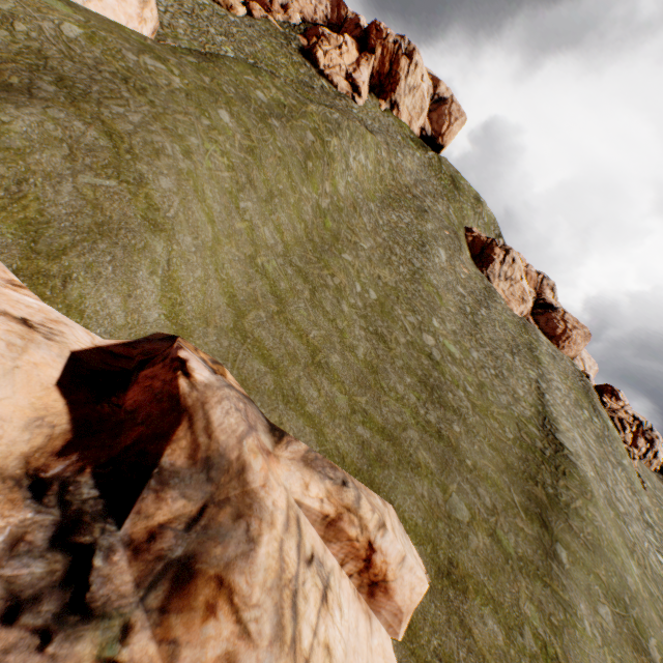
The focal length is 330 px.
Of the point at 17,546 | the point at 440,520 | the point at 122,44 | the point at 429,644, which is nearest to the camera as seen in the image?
the point at 17,546

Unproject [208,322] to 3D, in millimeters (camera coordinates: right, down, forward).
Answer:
(-4776, -343, 12898)

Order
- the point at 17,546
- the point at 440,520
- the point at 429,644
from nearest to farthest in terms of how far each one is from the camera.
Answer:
the point at 17,546
the point at 429,644
the point at 440,520

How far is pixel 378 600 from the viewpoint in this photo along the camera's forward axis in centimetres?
941

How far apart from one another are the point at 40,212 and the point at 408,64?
69907mm

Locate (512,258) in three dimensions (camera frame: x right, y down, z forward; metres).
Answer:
(28.36, -11.46, 52.00)

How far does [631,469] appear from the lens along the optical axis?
34562 mm

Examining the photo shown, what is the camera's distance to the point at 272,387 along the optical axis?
13.4 metres

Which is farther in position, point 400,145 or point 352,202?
point 400,145

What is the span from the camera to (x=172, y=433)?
702cm

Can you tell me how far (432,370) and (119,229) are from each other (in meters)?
19.6

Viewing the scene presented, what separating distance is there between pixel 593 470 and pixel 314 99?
5244 centimetres

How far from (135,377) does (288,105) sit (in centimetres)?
2705

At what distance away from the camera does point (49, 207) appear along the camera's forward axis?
9680 mm

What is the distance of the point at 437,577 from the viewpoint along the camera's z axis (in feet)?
39.5

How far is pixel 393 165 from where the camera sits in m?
47.5

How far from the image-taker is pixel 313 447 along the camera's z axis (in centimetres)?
1293

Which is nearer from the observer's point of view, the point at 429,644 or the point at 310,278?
the point at 429,644

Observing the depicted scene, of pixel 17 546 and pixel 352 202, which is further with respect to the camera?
pixel 352 202

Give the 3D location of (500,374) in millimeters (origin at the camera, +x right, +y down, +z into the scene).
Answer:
(15033, 3816, 29422)

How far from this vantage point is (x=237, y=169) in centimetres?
1816

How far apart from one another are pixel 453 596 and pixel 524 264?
74.2 meters

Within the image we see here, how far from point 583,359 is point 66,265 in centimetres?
9549
